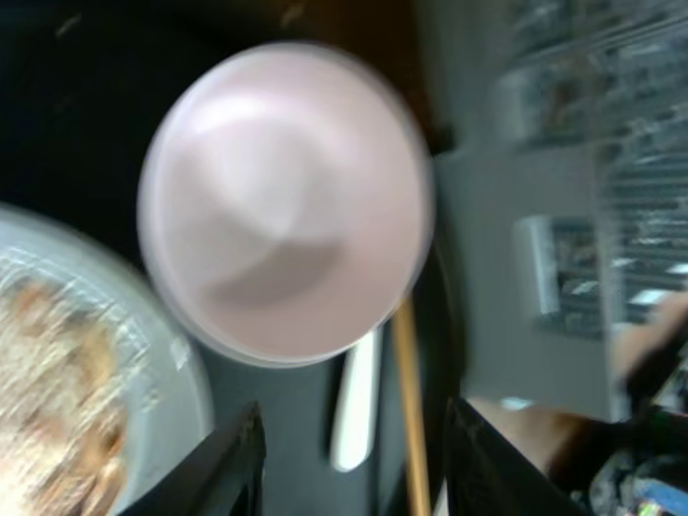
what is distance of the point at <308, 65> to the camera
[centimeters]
17.8cm
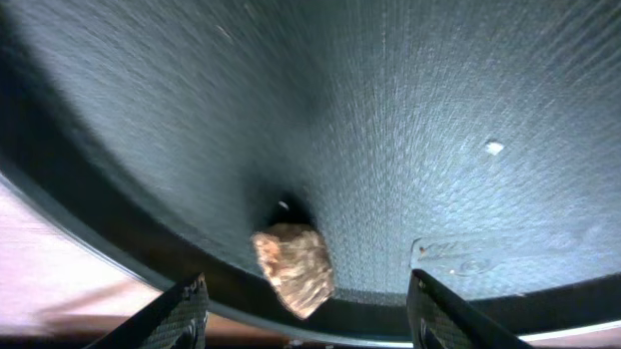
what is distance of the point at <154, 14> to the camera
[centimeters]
8.3cm
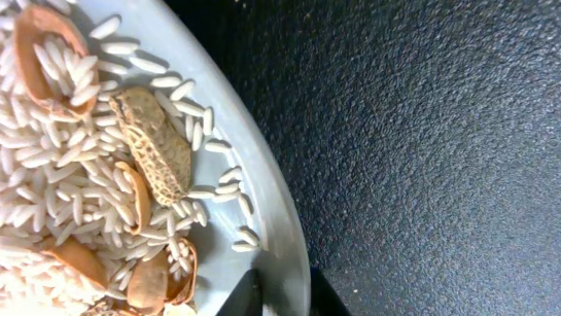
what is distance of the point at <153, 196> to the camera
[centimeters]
7.7cm
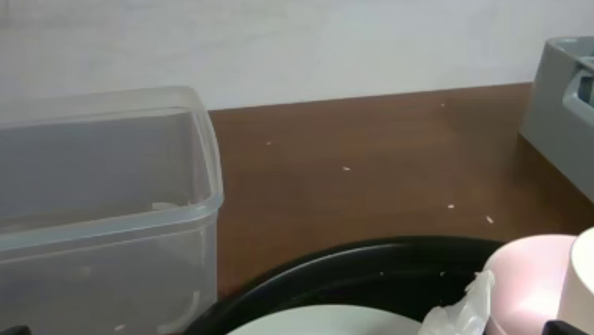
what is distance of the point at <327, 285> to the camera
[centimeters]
34.6cm
